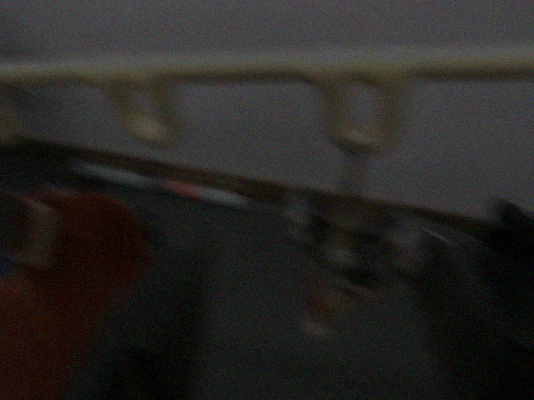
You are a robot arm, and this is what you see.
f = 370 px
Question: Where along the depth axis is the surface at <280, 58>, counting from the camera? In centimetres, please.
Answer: 8.5

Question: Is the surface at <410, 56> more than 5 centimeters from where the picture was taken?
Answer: Yes.

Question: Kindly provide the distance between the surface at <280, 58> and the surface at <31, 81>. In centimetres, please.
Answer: 6.5

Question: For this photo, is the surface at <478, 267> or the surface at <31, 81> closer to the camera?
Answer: surface at <478, 267>

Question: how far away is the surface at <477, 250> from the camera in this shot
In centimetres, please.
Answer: 7.7

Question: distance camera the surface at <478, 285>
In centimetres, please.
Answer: 6.8

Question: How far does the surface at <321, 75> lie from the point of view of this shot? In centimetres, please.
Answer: 8.4

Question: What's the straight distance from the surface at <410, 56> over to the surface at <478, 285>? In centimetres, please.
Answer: 5.0

